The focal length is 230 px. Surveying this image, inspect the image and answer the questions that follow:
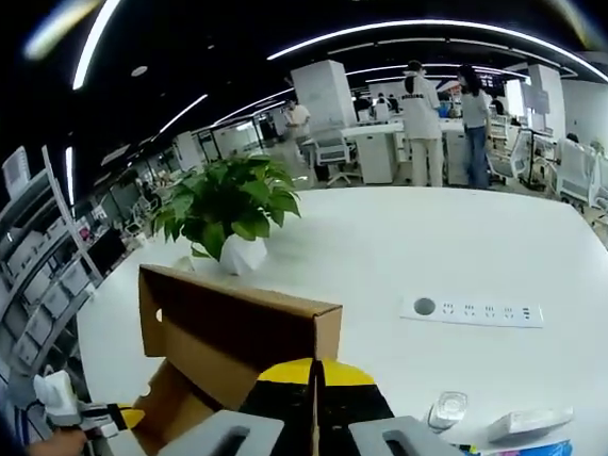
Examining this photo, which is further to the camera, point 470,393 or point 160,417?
point 160,417

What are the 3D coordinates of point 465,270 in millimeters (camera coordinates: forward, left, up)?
(378, -339, -79)

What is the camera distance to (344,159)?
3.017 meters

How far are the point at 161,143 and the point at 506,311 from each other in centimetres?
715.1

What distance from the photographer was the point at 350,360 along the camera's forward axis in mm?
300

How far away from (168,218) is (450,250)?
0.686 m

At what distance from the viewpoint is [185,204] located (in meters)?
0.402

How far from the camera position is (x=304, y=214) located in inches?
32.81

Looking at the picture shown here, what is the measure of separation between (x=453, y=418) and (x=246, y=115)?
6568 mm

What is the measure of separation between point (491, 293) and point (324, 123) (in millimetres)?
5428

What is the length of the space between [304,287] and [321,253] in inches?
4.96

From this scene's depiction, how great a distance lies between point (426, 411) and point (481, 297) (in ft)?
0.785

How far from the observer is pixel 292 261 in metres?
0.584

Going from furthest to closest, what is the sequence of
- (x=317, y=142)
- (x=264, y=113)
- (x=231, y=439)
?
1. (x=264, y=113)
2. (x=317, y=142)
3. (x=231, y=439)

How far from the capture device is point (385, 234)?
0.575m

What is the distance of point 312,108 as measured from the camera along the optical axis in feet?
16.245

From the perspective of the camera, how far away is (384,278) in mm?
438

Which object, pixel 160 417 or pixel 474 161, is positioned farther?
pixel 474 161

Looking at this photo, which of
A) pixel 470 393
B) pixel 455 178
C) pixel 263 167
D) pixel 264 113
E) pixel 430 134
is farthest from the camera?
pixel 264 113

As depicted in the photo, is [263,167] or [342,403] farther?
[263,167]

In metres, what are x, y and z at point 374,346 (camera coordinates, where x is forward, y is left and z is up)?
(0.309, -0.111, -0.187)

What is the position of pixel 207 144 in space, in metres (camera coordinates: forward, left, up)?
(5.685, 2.748, 2.431)

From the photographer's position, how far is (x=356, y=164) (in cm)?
331.0
